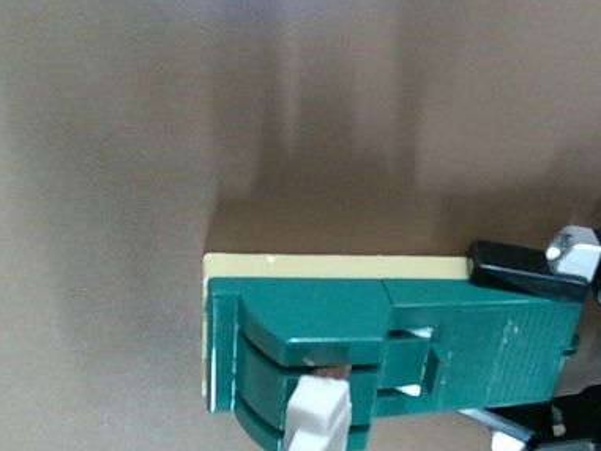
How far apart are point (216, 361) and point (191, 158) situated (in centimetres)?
5.9

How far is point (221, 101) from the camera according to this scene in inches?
6.94

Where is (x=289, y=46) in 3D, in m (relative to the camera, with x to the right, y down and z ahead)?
(-0.002, -0.049, 0.173)

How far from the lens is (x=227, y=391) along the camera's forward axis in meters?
0.183

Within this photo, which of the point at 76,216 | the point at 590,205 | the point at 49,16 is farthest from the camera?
the point at 590,205

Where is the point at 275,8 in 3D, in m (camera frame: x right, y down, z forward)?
(-0.006, -0.057, 0.169)

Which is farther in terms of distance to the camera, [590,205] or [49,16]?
[590,205]

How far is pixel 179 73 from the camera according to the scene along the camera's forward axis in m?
0.172

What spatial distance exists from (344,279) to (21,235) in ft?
0.303

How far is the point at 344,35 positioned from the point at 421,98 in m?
0.030

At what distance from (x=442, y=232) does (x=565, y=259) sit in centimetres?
4.1

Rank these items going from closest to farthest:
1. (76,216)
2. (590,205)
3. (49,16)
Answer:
1. (49,16)
2. (76,216)
3. (590,205)

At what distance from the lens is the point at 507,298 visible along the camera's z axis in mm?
182

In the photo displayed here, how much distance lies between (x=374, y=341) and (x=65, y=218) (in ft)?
0.309

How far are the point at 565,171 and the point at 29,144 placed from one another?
0.163 m

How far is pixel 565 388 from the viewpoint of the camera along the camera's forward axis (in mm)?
239

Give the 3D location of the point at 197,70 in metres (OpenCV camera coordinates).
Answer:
(-0.027, -0.041, 0.172)

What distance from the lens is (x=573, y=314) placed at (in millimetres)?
188

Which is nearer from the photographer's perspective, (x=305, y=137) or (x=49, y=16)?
(x=49, y=16)

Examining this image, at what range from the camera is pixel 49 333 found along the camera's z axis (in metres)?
0.196

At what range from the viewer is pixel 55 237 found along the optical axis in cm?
18.5

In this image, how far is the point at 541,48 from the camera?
0.182 meters

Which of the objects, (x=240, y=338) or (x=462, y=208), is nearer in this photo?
(x=240, y=338)
